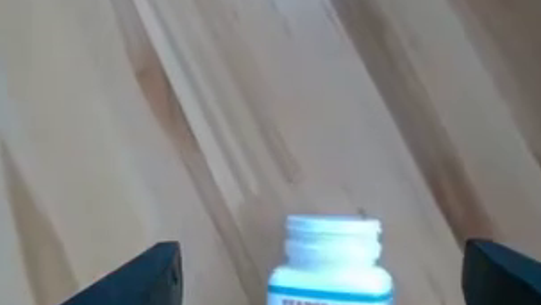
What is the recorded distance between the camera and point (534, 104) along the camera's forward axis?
237mm

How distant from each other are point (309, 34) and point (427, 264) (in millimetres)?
116

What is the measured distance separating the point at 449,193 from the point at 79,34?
0.667ft

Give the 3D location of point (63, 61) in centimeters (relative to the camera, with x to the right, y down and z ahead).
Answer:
(-11.0, -4.8, 30.8)

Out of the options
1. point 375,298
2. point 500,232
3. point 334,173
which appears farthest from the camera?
point 334,173

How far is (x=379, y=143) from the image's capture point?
0.837ft

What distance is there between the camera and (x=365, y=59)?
259mm

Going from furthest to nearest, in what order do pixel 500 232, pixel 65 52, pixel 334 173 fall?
pixel 65 52, pixel 334 173, pixel 500 232

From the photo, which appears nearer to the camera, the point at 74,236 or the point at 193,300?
the point at 193,300

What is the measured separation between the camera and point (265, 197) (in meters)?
0.270

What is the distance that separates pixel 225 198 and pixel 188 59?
2.80 inches

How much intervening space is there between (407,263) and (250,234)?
7.3 cm

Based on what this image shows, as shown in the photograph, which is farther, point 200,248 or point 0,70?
point 0,70

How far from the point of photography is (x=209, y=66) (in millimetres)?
282

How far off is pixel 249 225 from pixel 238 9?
103 mm

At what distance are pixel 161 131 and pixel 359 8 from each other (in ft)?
0.368

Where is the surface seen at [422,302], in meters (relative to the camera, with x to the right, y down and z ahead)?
(0.065, 0.064, 0.246)

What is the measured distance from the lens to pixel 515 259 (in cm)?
9.5

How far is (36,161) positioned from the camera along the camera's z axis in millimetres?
310

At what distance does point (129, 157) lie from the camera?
293 mm

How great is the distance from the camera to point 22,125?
12.37 inches

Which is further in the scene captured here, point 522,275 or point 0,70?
point 0,70

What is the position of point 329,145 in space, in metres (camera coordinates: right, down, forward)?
(0.027, -0.003, 0.262)
